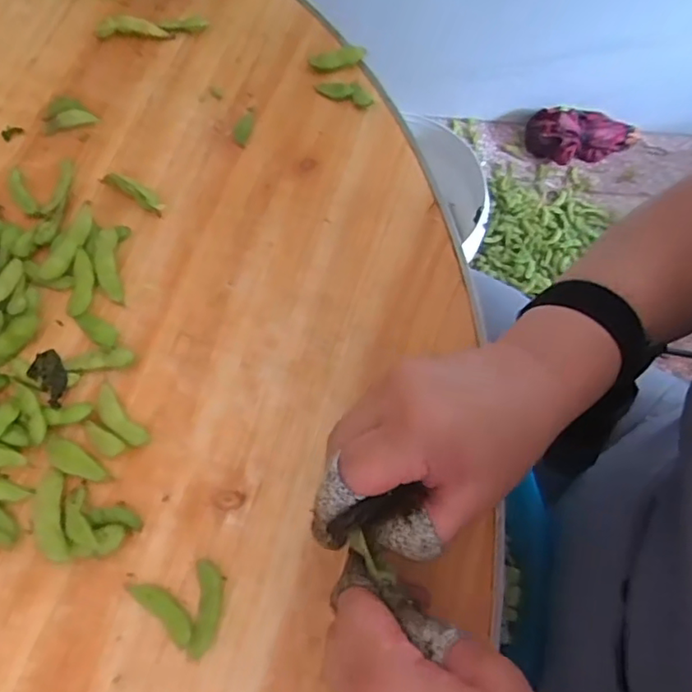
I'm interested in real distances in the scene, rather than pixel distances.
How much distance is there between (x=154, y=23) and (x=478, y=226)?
0.540 meters

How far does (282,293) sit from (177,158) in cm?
14.0

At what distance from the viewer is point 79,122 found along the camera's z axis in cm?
43.7

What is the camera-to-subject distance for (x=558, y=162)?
4.388 feet

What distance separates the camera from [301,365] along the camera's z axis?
364 millimetres

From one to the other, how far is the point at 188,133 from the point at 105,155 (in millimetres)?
61

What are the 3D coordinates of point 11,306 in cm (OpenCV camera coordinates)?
(-20.5, -2.4, 36.0)

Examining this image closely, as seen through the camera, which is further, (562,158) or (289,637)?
(562,158)

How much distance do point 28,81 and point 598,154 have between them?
121.8 centimetres

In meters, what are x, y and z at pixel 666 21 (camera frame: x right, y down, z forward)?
(0.640, -0.649, 1.174)

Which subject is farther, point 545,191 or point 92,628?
point 545,191

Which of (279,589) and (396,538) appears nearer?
(396,538)

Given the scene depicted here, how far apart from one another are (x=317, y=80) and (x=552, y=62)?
100.5cm

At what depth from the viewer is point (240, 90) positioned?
17.67 inches

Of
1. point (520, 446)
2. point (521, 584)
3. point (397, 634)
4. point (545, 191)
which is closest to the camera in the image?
point (397, 634)

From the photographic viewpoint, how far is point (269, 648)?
12.06 inches

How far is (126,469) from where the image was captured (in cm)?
33.9

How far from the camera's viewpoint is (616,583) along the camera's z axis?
349 mm

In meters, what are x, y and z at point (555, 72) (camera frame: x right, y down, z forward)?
(0.449, -0.585, 1.256)

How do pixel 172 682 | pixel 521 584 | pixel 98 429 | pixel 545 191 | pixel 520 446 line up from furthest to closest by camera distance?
pixel 545 191 → pixel 521 584 → pixel 98 429 → pixel 172 682 → pixel 520 446

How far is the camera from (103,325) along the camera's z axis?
1.215ft

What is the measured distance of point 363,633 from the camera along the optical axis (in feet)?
0.742

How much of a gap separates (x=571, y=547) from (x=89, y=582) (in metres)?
0.308
